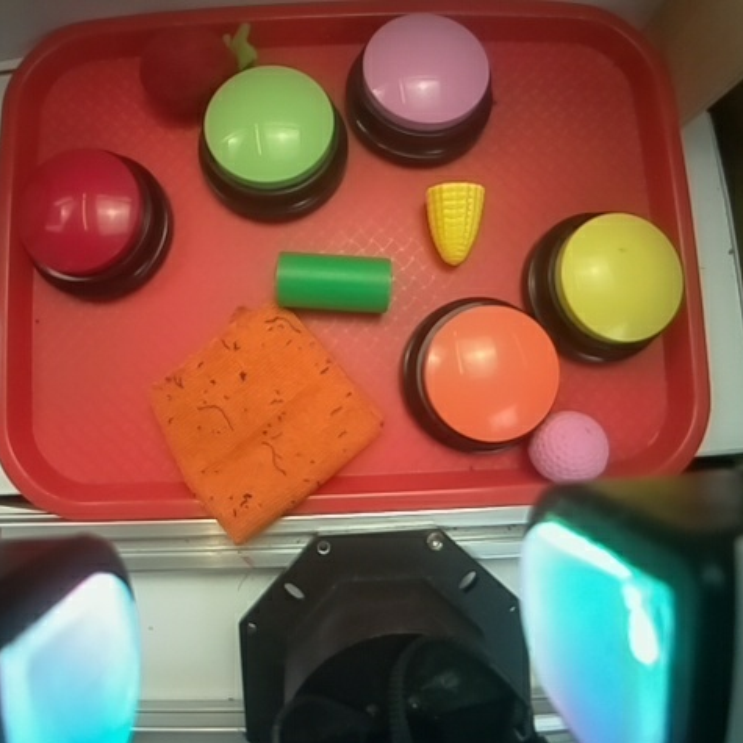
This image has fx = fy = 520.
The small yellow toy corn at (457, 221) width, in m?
~0.028 m
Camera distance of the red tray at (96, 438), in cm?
~29.8 cm
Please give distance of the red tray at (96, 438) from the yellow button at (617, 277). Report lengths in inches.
~11.8 in
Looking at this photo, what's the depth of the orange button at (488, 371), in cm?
~26.2 cm
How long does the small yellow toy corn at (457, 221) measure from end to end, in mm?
~46 mm
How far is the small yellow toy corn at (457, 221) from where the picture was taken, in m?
~0.282 m
